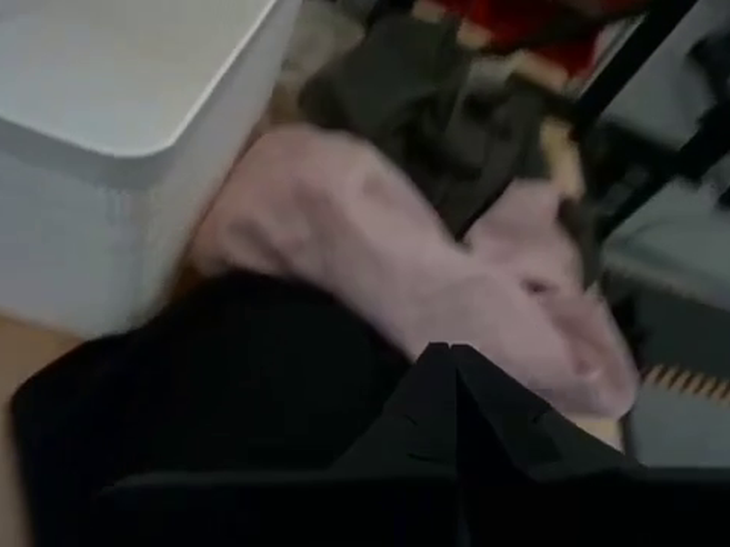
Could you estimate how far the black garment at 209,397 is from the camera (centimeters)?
30.8
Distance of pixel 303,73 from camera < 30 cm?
No.
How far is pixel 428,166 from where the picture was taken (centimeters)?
49.7
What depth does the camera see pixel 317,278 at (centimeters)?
35.3
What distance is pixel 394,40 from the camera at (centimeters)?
61.9
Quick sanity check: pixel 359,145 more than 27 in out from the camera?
No.
